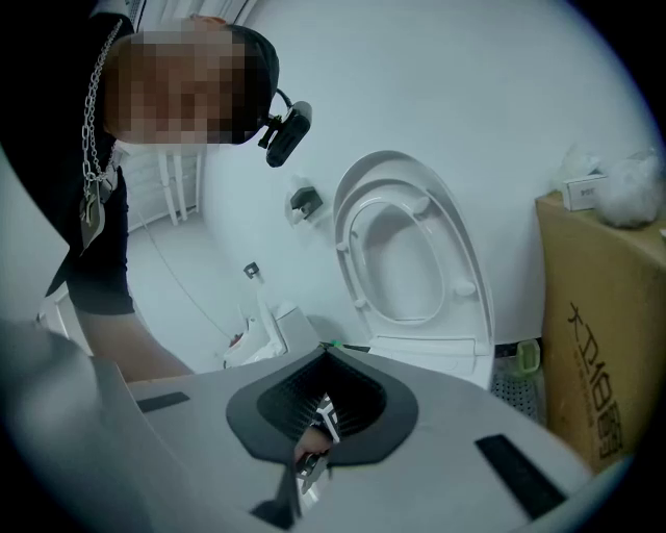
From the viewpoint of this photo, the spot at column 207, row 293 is 191.8cm away.
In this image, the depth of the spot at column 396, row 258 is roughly 40.5cm.
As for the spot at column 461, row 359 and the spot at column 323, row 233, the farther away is the spot at column 323, row 233.
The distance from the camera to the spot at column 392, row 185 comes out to 29.3cm.
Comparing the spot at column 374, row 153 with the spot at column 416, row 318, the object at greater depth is the spot at column 416, row 318.
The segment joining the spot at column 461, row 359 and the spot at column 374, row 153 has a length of 53.2cm.
